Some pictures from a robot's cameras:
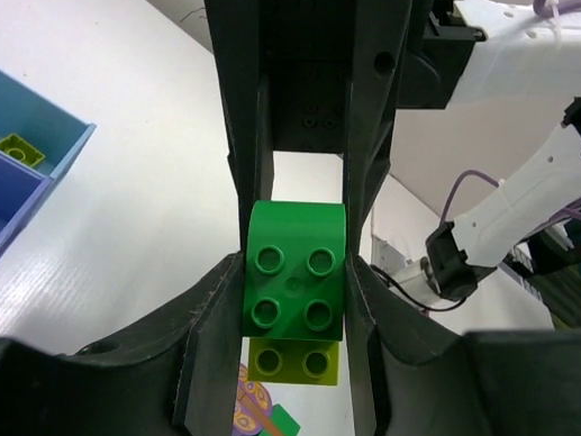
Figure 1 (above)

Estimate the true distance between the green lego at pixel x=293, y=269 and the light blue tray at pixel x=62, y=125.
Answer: Approximately 33.5 cm.
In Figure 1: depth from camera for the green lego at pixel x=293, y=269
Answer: Approximately 14.0 cm.
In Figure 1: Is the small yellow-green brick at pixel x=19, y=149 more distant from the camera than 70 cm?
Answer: Nope.
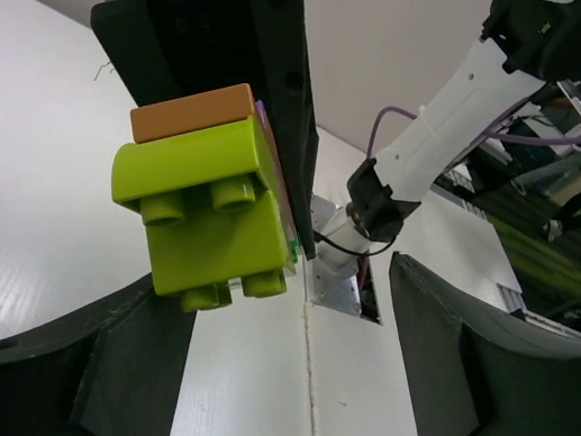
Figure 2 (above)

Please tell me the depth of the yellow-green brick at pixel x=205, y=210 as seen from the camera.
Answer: Approximately 10.5 cm.
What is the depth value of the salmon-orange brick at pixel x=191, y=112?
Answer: Approximately 10.7 cm.
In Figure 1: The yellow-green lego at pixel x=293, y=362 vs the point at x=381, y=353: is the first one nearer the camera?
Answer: Nope.
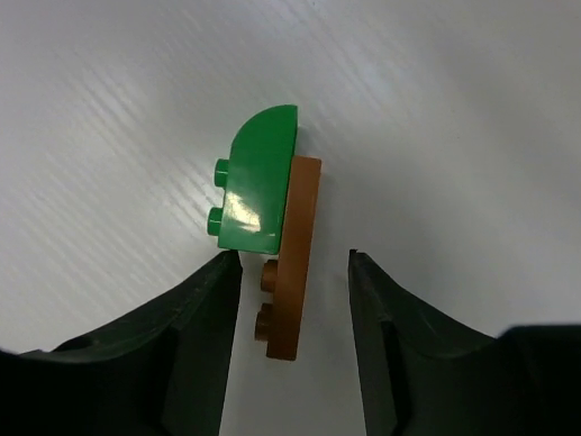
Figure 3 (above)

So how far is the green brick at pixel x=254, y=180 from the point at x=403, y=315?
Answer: Approximately 6.6 cm.
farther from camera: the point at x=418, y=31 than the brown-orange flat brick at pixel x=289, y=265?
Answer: Yep.
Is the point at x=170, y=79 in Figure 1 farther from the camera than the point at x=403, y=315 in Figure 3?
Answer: Yep.
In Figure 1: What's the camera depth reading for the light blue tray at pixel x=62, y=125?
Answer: Approximately 39.1 cm.
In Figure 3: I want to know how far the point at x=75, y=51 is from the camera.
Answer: Approximately 16.9 cm.
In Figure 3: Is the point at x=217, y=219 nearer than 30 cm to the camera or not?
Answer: Yep.
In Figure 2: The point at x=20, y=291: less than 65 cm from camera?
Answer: Yep.
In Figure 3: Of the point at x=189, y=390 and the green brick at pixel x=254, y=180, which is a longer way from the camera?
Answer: The green brick at pixel x=254, y=180.
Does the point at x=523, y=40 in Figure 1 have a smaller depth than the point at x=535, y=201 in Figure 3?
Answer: Nope.
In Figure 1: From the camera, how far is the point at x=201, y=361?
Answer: Approximately 8.7 cm.
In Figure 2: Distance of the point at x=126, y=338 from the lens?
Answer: Approximately 9.4 cm.
